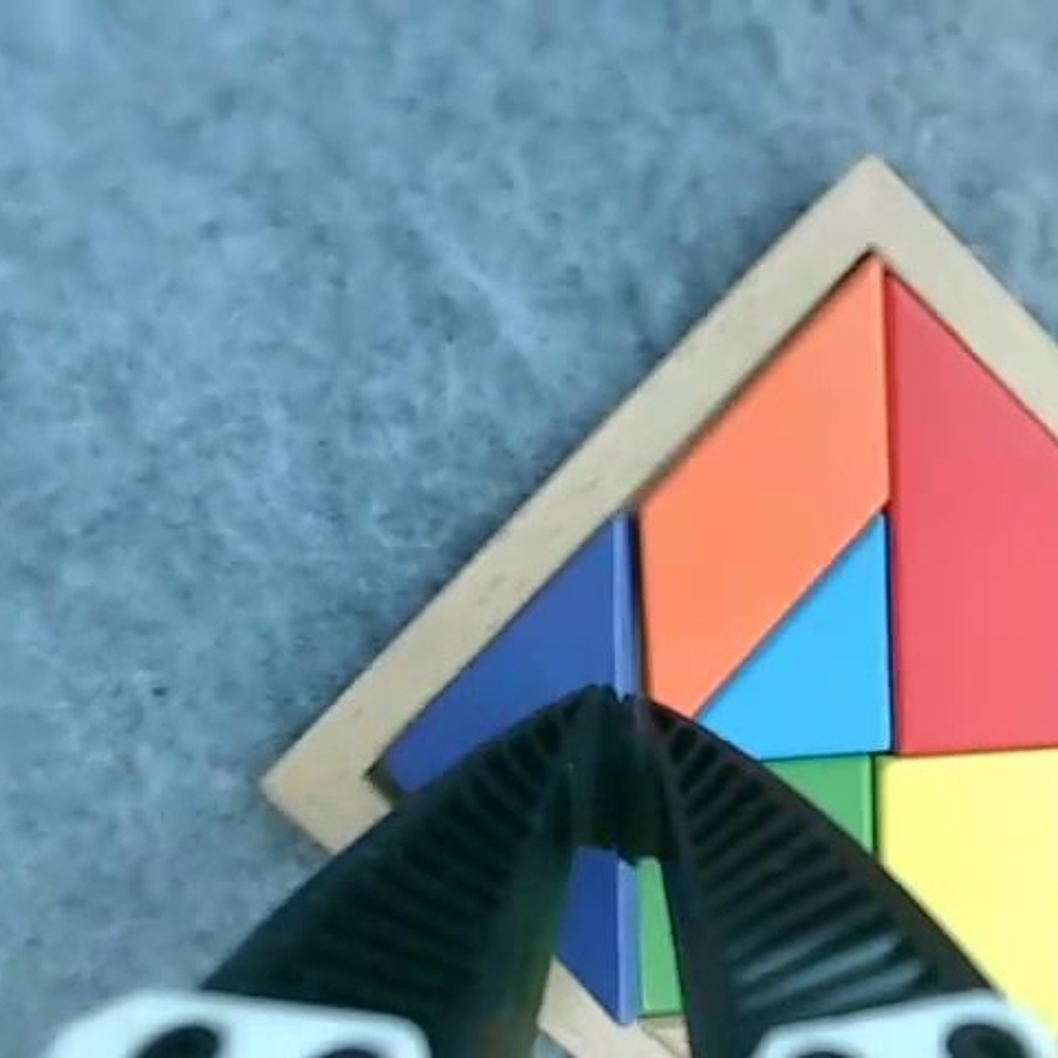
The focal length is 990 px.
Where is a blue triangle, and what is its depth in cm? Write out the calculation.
Location: (810, 695)
Opposite edges: (788, 615), (889, 707)
Size in the image = sqrt((889 - 788)^2 + (707 - 615)^2) = 137 px
Actual size ≈ 1.9 cm
Depth = focal length * actual size / size in the image = 990 * 1.9 / 137 = 13.7 cm
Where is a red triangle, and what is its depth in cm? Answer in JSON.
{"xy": [1048, 622], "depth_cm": 14.3}
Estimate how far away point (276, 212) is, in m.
0.135
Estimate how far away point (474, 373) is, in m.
0.140
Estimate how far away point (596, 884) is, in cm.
12.8
